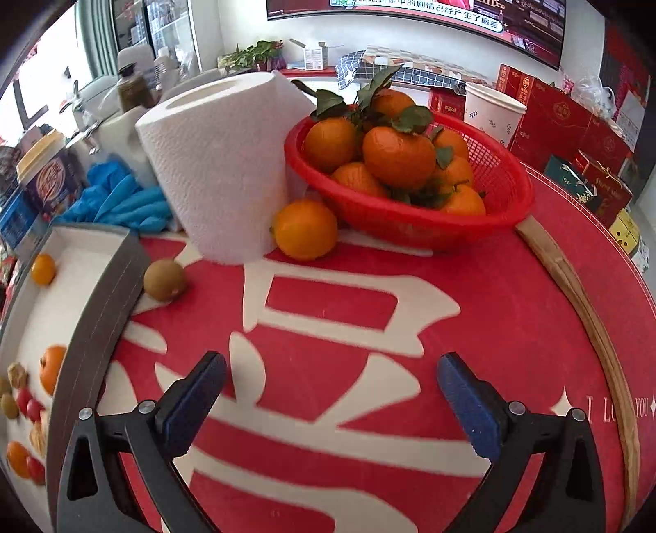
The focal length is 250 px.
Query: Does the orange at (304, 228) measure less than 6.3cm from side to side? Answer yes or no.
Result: yes
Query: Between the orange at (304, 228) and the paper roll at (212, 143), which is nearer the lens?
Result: the paper roll
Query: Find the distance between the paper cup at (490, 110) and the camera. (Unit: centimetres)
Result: approx. 17cm
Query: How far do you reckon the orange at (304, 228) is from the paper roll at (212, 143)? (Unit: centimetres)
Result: approx. 6cm
